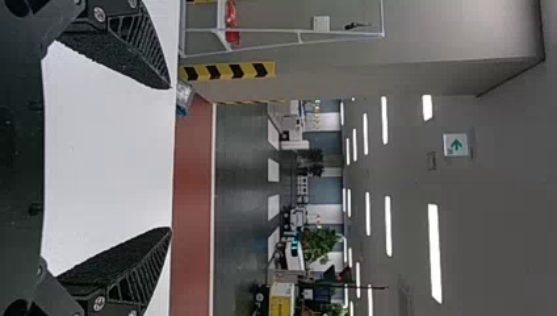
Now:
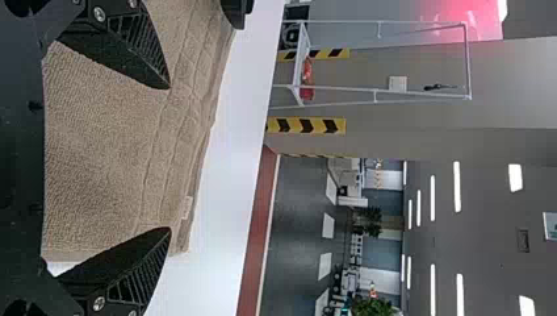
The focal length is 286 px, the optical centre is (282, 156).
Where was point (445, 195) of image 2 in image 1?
[375, 130]
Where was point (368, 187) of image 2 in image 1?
[309, 130]
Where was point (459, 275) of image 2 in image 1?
[387, 198]
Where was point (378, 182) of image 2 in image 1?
[318, 124]
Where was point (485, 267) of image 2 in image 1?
[406, 187]
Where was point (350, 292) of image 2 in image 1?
[298, 227]
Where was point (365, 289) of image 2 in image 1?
[313, 222]
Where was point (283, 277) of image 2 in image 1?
[233, 220]
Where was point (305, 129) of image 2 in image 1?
[236, 75]
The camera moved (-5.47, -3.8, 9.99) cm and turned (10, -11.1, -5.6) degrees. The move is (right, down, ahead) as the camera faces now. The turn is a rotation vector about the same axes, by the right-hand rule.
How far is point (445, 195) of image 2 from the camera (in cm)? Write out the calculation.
Same point in image 1: (375, 130)
Lens distortion: small
Without the rotation = (375, 130) rotated by (-10, 11.1, 5.6) degrees = (441, 193)
Disparity in x = 441 − 445 = -4 px, too small to triangulate
Depth by eye ≈ 671.1 cm
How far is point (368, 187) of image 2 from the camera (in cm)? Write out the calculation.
Same point in image 1: (309, 130)
Lens distortion: small
Without the rotation = (309, 130) rotated by (-10, 11.1, 5.6) degrees = (367, 186)
Disparity in x = 367 − 368 = -1 px, too small to triangulate
Depth by eye ≈ 1332.9 cm
